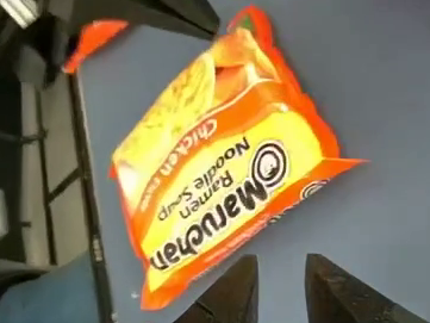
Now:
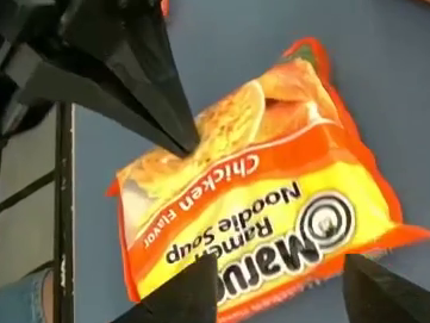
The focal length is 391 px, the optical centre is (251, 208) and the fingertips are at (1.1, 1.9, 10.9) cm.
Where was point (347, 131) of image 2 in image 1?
[285, 84]
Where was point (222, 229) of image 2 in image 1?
[197, 187]
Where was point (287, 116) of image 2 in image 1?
[232, 80]
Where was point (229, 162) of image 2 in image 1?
[194, 129]
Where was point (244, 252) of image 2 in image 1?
[214, 201]
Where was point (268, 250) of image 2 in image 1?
[231, 196]
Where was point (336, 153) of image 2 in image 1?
[271, 106]
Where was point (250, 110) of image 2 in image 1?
[204, 80]
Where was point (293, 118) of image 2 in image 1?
[237, 82]
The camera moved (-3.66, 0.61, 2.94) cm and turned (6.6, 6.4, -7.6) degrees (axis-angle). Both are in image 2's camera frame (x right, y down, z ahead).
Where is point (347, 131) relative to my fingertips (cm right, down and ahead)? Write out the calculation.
Match in image 1: (285, 84)
Lens distortion: small
With the camera's turn undone = (285, 84) rotated by (-6.6, -6.4, 7.6) degrees = (254, 135)
Disparity in x = 254 - 347 = -93 px
Pixels from centre = 254 - 251 = 3 px
Depth = (focal length * move right - pixels from centre * move ahead) / disparity = (391 * (-3.66) - 3 * 2.94) / (-93) = (-1431.06 - 8.82) / (-93) = -1439.88 / (-93) = 15.5 cm
Right of the camera = (x - centre x) * depth / focal length = (347 - 251) * 15.5 / 391 = 3.8 cm
Down from the camera = (y - centre y) * depth / focal length = (131 - 208) * 15.5 / 391 = -3.1 cm
Offset = (right, down, depth) - fingertips = (3.8, -3.1, 15.5) - (1.1, 1.9, 10.9) = (2.7, -5.0, 4.6) cm
Between the fingers? no
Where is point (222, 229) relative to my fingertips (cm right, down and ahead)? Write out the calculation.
Match in image 1: (197, 187)
Lens distortion: small
With the camera's turn undone = (197, 187) rotated by (-6.6, -6.4, 7.6) degrees = (152, 222)
Disparity in x = 152 - 222 = -70 px
Pixels from centre = 152 - 251 = -99 px
Depth = (focal length * move right - pixels from centre * move ahead) / disparity = (391 * (-3.66) - (-99) * 2.94) / (-70) = (-1431.06 - (-291.06)) / (-70) = -1140 / (-70) = 16.3 cm
Right of the camera = (x - centre x) * depth / focal length = (222 - 251) * 16.3 / 391 = -1.2 cm
Down from the camera = (y - centre y) * depth / focal length = (229 - 208) * 16.3 / 391 = 0.9 cm
Offset = (right, down, depth) - fingertips = (-1.2, 0.9, 16.3) - (1.1, 1.9, 10.9) = (-2.3, -1.0, 5.4) cm
Between the fingers? no
